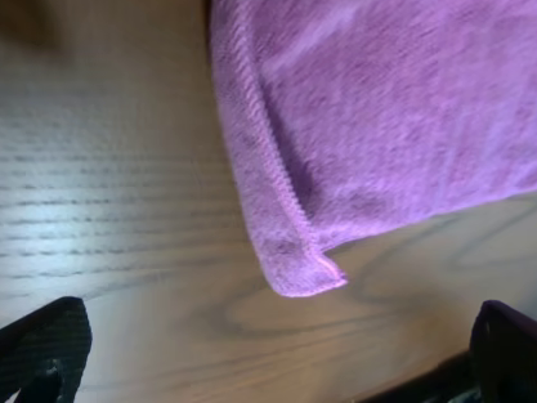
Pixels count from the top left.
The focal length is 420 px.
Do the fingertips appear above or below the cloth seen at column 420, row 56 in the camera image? below
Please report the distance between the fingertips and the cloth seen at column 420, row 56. roughly 150mm
